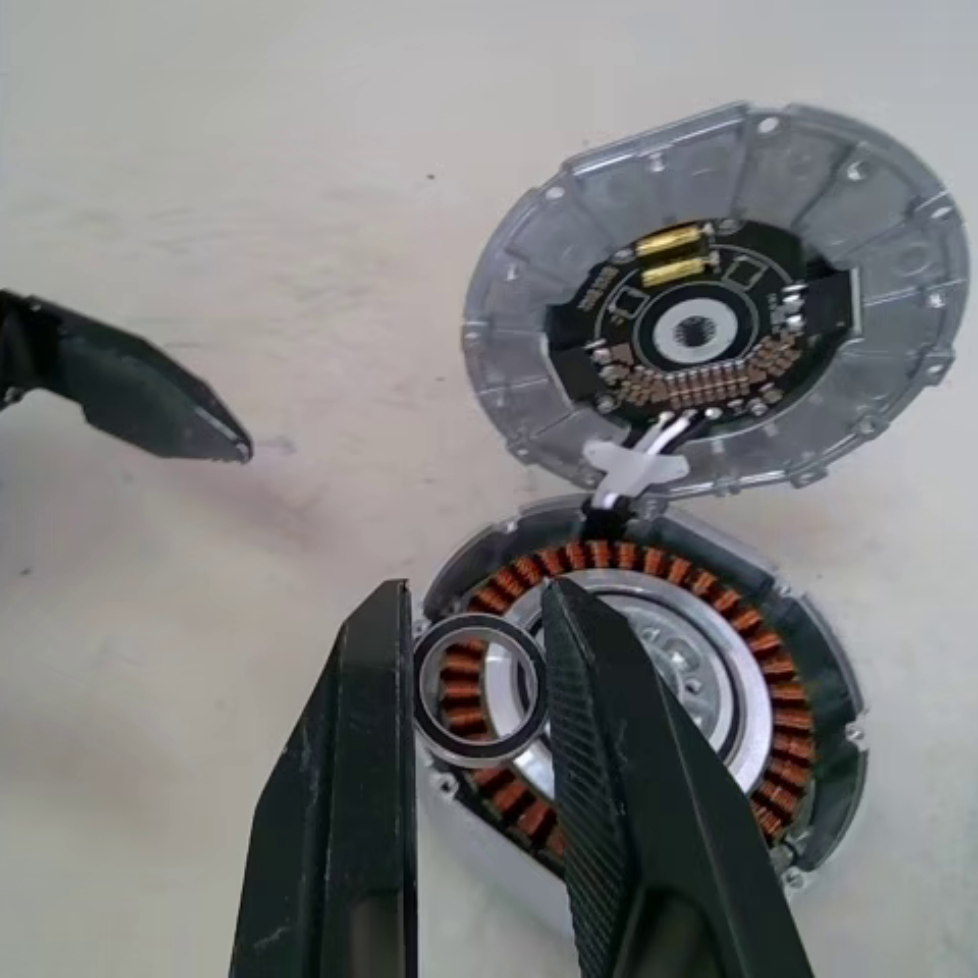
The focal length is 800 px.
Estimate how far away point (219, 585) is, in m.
0.212
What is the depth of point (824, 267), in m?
0.145
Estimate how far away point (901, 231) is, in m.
0.136
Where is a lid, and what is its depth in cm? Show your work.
Position in the image: (750, 265)
Endpoints: (464, 330), (965, 271)
Span in the image = sqrt((965 - 464)^2 + (330 - 271)^2) = 504 px
Real span: about 8.9 cm
Depth = focal length * real span / span in the image = 800 * 8.9 / 504 = 14.1 cm
